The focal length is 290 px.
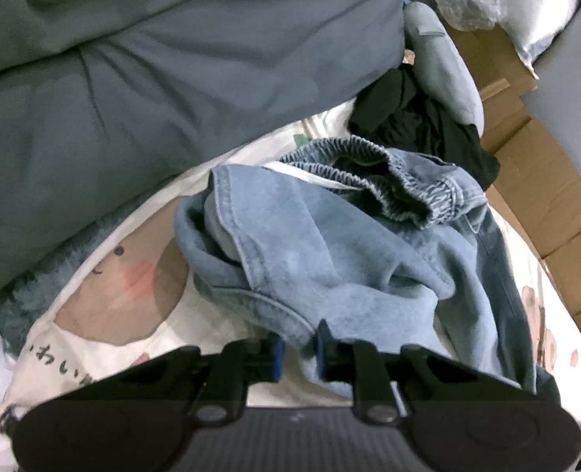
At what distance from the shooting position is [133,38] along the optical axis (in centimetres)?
18.9

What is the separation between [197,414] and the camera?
5.5cm

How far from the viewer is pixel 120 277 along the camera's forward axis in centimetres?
25.0

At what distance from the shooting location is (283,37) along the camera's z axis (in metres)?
0.299

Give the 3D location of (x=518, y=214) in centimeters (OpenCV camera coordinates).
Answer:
(59.7, -6.4, 59.9)

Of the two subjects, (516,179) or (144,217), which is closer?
(144,217)

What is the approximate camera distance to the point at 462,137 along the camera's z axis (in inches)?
16.00

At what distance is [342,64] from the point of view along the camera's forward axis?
1.248 feet

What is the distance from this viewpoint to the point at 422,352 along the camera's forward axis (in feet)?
0.268

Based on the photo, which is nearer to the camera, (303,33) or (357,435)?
(357,435)

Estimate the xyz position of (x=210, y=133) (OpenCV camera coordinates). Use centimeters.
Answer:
(-9.9, -12.6, 33.7)

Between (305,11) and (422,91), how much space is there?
0.257 meters

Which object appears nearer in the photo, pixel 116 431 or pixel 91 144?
pixel 116 431

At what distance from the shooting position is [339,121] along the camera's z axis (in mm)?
435

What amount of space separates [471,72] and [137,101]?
2.257ft

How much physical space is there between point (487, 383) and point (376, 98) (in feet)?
1.422

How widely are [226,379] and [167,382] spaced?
0.017 meters

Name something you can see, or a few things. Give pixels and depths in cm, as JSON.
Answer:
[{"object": "black garment", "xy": [426, 127], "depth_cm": 41.2}, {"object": "grey-blue quilt", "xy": [162, 79], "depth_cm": 23.9}]
